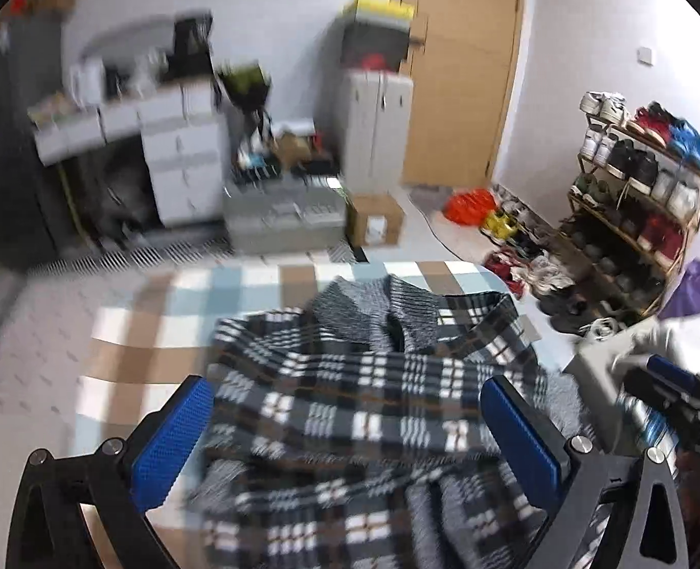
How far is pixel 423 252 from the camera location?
143.9cm

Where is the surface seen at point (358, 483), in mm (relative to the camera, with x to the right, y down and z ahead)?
(8, 193, 261)

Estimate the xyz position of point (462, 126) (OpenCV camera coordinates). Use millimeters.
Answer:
(681, -957, 1644)

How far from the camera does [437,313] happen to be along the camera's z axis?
43.1 centimetres

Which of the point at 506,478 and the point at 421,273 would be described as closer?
the point at 506,478

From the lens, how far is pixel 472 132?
1.672m

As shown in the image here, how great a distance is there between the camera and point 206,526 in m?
0.217

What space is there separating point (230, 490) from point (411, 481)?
0.592ft

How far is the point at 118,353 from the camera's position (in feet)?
1.102

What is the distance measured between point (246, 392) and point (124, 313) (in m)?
0.252

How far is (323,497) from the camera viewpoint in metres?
0.250

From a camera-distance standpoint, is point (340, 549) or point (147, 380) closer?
point (340, 549)

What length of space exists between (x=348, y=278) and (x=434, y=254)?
102.7 centimetres

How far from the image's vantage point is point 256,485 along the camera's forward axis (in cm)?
25.3

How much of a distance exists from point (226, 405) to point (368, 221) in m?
1.125

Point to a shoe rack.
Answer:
[642, 196]

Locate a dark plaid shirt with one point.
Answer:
(371, 400)

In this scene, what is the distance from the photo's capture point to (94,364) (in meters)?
0.312

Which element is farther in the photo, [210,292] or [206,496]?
[210,292]
